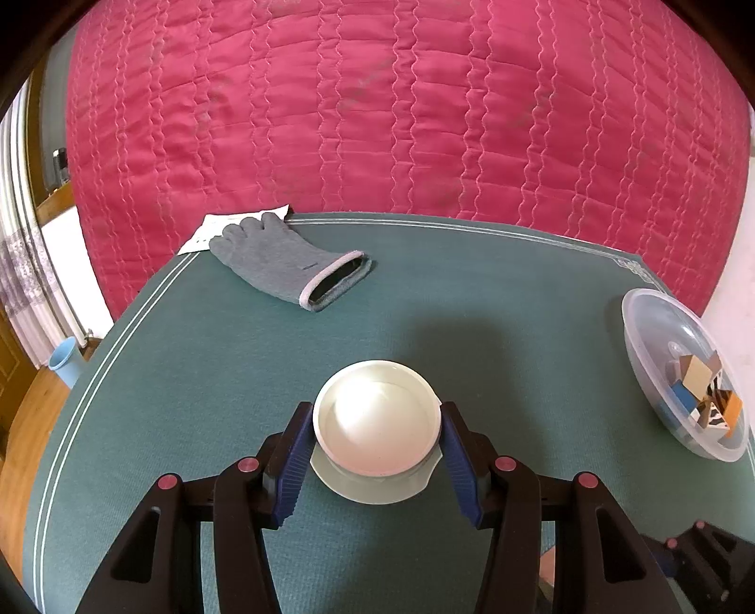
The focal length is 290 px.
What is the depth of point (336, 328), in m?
0.219
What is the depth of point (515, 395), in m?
0.177
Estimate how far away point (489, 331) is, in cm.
22.1
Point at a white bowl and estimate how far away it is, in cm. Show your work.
Position in the image: (376, 417)
Edges: (313, 419), (440, 419)
Apparent size = 440 - 313 = 127 px
Physical size ≈ 4.8 cm
Depth = focal length · physical size / apparent size = 290 · 4.8 / 127 = 11.0 cm
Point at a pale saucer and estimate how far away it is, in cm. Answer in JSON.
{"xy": [373, 487], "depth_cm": 10.3}
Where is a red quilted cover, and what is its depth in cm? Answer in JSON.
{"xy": [378, 118], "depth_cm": 30.8}
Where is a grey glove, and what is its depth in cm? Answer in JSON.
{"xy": [283, 265], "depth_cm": 25.7}
